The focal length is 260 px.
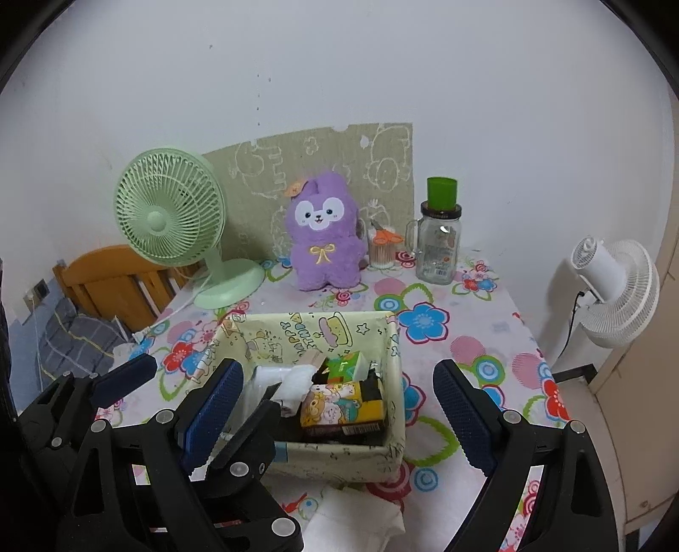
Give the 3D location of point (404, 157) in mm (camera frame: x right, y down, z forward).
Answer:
(134, -267, 462)

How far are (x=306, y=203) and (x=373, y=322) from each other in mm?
290

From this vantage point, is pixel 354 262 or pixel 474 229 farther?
pixel 474 229

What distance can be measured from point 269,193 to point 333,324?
1.247 feet

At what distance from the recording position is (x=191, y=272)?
2.040ft

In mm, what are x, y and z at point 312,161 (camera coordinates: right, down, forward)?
(-50, -262, 486)

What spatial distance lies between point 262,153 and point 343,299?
34.8 cm

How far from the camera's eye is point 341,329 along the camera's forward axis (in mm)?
284

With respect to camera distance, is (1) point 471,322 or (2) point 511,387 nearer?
(2) point 511,387

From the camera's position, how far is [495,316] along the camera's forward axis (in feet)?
1.224

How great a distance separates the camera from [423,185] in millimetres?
491

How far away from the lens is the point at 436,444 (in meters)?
0.231

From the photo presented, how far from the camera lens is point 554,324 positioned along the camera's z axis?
0.665m

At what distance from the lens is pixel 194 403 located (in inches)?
3.05

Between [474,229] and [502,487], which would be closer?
[502,487]

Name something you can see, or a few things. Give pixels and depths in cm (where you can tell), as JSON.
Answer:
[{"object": "rolled white sock", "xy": [296, 382], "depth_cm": 24.0}, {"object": "cream cartoon-print fabric basket", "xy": [306, 329], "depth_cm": 29.0}, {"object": "white cloth", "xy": [352, 522]}]

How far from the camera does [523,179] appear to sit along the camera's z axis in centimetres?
44.2
